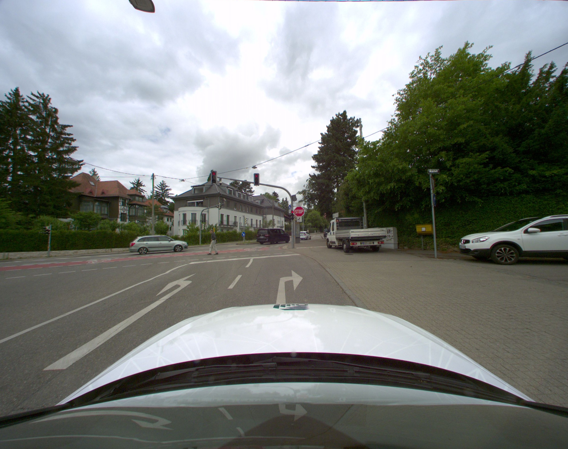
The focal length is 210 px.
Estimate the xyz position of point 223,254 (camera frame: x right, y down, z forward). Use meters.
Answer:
(-4.16, 1.99, 13.65)

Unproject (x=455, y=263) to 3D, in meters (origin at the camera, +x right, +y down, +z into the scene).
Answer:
(6.01, 1.43, 7.63)

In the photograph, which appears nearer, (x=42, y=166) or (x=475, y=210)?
(x=475, y=210)

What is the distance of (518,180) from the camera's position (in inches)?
362

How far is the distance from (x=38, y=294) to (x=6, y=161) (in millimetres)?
40502

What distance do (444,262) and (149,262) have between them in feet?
44.4

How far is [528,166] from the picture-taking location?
888cm

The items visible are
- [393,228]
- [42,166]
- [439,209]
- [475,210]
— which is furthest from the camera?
[42,166]

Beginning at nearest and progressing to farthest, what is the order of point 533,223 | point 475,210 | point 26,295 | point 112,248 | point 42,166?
point 26,295 → point 533,223 → point 475,210 → point 112,248 → point 42,166

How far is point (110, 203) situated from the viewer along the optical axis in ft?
157

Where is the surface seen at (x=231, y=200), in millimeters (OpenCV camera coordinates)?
(-12790, -5171, 48508)

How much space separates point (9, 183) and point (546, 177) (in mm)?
51363

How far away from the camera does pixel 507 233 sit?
7.23 metres

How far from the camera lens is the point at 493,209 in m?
9.92

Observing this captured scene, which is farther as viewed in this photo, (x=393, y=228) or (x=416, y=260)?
(x=393, y=228)

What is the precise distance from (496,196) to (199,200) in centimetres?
4584

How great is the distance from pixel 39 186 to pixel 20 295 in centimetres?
3793

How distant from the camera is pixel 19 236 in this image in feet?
73.3

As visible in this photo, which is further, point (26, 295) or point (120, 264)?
point (120, 264)

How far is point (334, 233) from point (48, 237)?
31001 millimetres

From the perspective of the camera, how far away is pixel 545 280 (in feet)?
16.6

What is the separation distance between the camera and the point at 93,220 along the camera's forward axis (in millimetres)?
32313

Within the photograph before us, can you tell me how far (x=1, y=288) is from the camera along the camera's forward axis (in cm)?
670
